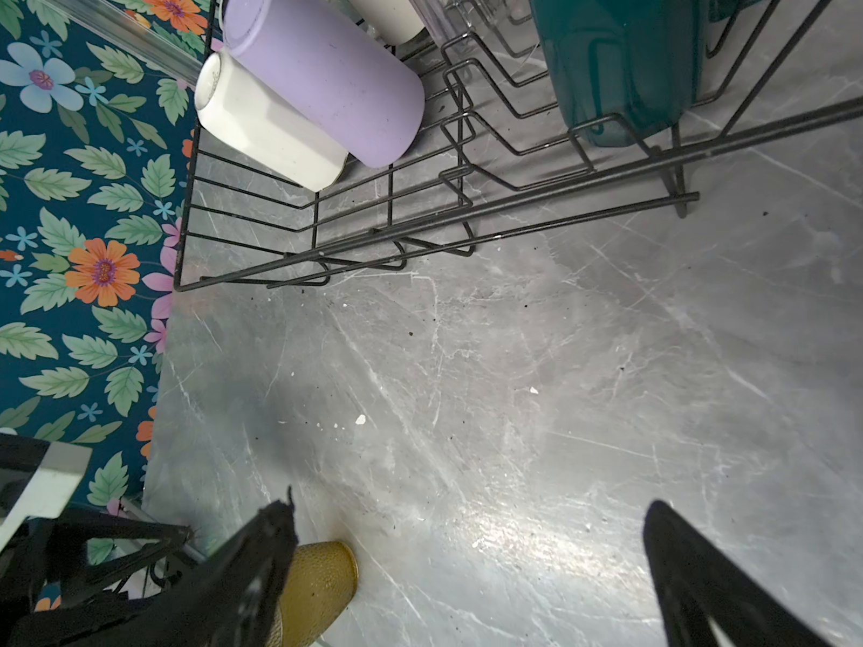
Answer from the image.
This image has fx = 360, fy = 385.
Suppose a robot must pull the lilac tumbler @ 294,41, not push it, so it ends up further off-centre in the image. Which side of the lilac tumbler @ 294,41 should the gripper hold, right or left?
left
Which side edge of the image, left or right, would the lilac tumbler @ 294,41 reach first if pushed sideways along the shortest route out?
left
